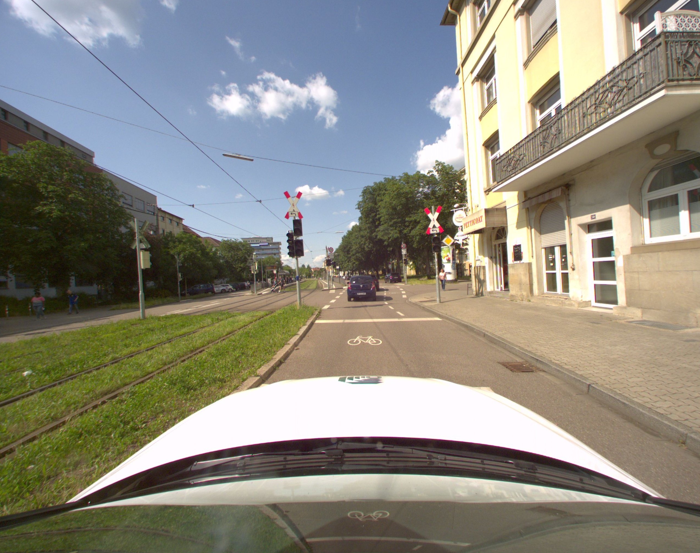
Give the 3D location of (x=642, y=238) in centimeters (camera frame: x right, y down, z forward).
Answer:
(711, -92, 626)

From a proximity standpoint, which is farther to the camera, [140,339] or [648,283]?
[140,339]

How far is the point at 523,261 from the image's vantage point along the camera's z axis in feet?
32.8

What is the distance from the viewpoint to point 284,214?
1180 cm

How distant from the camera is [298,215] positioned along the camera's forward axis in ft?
39.2

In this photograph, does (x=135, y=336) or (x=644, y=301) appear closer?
(x=644, y=301)

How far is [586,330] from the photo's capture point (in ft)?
17.8

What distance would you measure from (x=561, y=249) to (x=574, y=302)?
196cm

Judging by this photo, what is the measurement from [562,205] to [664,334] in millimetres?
4878

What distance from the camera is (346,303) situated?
14.0 metres

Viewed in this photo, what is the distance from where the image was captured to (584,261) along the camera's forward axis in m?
7.72

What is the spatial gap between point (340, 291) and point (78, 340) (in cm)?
1782

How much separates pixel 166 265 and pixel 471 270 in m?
33.3

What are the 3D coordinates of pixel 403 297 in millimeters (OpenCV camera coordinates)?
(3377, 1342, 16678)

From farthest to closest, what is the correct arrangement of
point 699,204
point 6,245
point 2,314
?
point 2,314
point 6,245
point 699,204

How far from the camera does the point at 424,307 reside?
11713 millimetres

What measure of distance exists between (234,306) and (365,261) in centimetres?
4533

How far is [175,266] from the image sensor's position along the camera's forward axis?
29.4 m

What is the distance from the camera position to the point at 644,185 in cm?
618

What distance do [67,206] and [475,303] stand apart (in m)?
30.3

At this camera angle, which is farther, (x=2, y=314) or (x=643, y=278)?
(x=2, y=314)

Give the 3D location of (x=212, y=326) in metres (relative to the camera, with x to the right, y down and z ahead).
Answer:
(-4.39, 1.59, 8.61)

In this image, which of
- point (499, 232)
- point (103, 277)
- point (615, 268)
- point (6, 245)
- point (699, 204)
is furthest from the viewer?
point (103, 277)
